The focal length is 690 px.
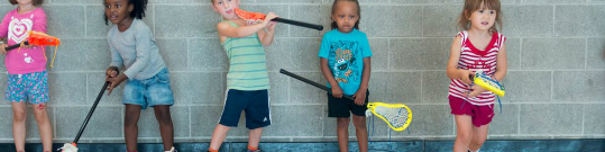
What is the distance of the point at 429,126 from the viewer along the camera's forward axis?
4.40m

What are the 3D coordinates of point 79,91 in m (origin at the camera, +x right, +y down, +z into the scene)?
(-1.37, 0.10, 4.17)

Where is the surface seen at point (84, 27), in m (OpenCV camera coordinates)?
(-1.31, -0.29, 4.11)

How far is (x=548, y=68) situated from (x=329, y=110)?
145 centimetres

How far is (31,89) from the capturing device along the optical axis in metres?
3.88

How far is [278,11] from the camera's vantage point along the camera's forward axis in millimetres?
4194

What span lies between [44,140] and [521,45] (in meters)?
2.95

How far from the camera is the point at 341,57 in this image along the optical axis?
391 centimetres

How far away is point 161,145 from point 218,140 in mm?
497

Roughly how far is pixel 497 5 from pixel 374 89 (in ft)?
3.23

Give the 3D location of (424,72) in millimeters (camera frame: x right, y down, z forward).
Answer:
(749, -21, 4333)

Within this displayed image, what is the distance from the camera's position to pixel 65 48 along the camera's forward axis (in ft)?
13.5

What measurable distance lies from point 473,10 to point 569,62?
1142mm

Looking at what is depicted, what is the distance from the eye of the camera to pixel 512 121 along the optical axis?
445 cm

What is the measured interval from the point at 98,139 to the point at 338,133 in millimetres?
1491

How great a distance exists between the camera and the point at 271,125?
4.32 meters

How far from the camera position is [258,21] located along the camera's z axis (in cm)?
374

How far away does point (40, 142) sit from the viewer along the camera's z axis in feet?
13.8
